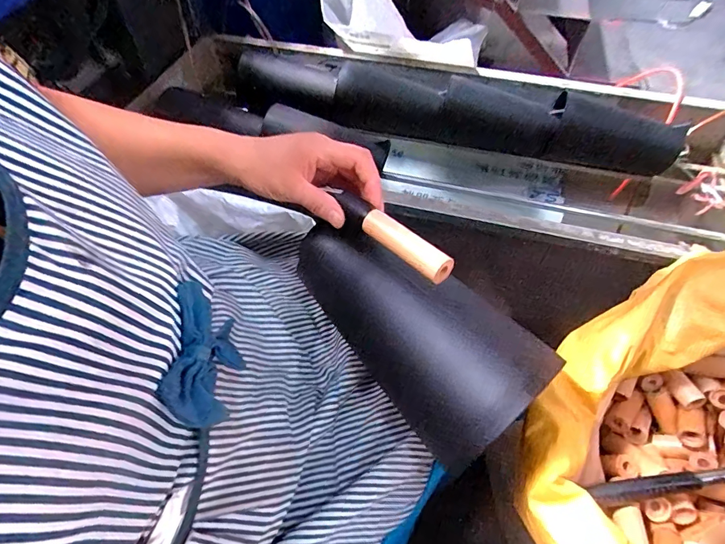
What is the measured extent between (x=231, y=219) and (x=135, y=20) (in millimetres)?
606

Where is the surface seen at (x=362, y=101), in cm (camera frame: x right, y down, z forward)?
(0.0, -44.2, 109.4)

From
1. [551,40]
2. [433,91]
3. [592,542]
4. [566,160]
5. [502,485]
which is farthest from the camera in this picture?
[551,40]

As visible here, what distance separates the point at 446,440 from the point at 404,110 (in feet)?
2.83

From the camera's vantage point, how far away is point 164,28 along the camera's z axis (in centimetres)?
104.8

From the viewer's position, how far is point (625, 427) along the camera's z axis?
17.03 inches

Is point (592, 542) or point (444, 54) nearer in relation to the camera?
point (592, 542)

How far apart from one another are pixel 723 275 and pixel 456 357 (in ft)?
0.91

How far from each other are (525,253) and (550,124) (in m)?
0.37

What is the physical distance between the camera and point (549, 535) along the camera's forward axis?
1.043 feet

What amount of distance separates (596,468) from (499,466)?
390 millimetres

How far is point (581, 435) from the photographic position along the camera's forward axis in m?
0.36

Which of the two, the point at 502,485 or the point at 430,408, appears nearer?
the point at 430,408

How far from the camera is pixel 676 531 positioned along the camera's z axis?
1.237 feet

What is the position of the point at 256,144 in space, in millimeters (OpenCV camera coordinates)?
(-94, -113, 374)

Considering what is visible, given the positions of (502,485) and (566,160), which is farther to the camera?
(566,160)

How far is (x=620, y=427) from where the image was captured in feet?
1.43

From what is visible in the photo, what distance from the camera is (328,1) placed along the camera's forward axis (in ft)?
3.99

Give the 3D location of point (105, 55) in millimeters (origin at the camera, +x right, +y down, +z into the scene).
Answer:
(-604, -508, 992)

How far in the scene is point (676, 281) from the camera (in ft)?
1.33

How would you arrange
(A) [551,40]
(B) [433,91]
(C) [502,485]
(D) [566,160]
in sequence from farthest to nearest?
1. (A) [551,40]
2. (B) [433,91]
3. (D) [566,160]
4. (C) [502,485]

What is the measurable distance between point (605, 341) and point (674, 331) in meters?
0.07

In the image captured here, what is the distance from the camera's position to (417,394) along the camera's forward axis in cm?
38.2
